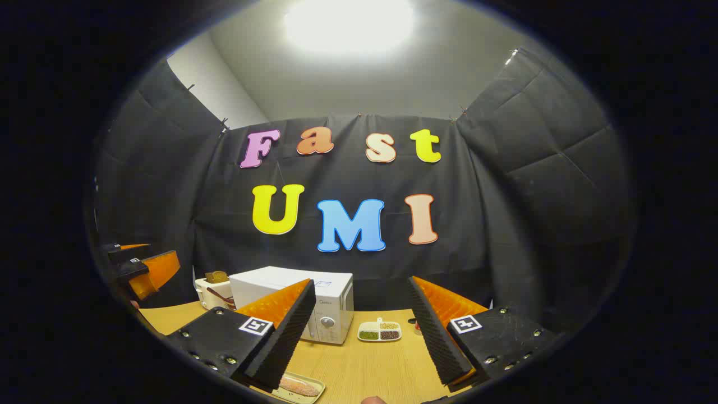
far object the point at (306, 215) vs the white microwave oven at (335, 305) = the point at (306, 215)
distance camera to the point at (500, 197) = 645 mm
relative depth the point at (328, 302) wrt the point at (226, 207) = -486 mm
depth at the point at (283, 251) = 861 mm
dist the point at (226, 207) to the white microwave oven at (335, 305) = 956 mm
